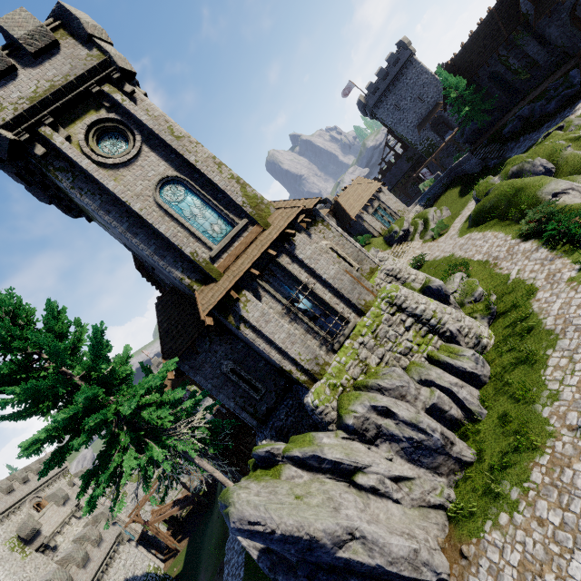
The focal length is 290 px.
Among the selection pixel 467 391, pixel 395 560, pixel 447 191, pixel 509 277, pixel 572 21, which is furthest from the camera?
pixel 447 191

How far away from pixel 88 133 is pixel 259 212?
8.53 metres

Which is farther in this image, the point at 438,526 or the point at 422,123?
the point at 422,123

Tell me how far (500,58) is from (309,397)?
42.9 m

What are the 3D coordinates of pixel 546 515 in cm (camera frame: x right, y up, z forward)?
(686, -603, 780)

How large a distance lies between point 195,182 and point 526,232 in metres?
18.1

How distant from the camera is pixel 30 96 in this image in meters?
12.4

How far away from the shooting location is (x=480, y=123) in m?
35.3

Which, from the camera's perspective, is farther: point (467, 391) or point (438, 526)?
point (467, 391)

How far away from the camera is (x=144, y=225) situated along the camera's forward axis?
1303cm

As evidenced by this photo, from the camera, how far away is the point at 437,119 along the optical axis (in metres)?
53.0

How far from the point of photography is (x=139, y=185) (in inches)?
518

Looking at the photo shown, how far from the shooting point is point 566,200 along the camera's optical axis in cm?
1595

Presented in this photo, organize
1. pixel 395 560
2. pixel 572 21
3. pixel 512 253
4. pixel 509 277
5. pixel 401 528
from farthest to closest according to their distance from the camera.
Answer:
pixel 572 21 → pixel 512 253 → pixel 509 277 → pixel 401 528 → pixel 395 560

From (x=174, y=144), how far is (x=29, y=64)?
271 inches

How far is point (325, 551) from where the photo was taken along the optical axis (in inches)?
353

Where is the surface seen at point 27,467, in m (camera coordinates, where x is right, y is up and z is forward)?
(-37.88, -25.45, 41.88)

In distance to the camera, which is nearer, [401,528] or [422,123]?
[401,528]

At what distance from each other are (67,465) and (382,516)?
59359 mm

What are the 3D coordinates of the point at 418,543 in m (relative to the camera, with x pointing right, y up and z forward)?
(3.92, -7.76, 8.92)

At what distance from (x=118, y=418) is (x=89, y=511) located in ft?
8.93

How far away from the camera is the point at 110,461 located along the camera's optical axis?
9.76 meters

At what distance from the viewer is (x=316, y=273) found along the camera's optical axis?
45.8 ft
